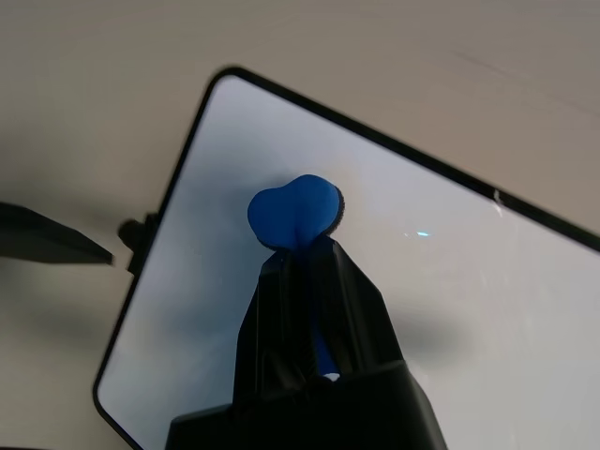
Measure the point at x=263, y=201 to the eraser located at x=293, y=210, straight line. Answer in a sentence. The 3D distance between the point at x=263, y=201 and the eraser located at x=293, y=210 comes to 0.014 m.
distance from camera to the eraser located at x=293, y=210? Answer in a sentence. The estimated depth of the eraser located at x=293, y=210 from the camera is 0.133 m.
what depth is the point at x=259, y=205 at
Answer in a sentence. From where the picture was taken, the point at x=259, y=205 is about 0.139 m away.
Report the depth value at the point at x=322, y=203. Answer in a sentence. The distance from the camera to the point at x=322, y=203 is 0.131 m.
I want to know how far the point at x=263, y=201 is from the camera. Answer in a sentence. The point at x=263, y=201 appears at a camera distance of 0.140 m.
Between the point at x=442, y=334 and the point at x=349, y=329, which is nearer the lens? Answer in a sentence. In this photo, of the point at x=349, y=329 and the point at x=442, y=334, the one closer to the camera is the point at x=349, y=329.
does the camera sit more than 0.034 m from the point at x=352, y=357 yes
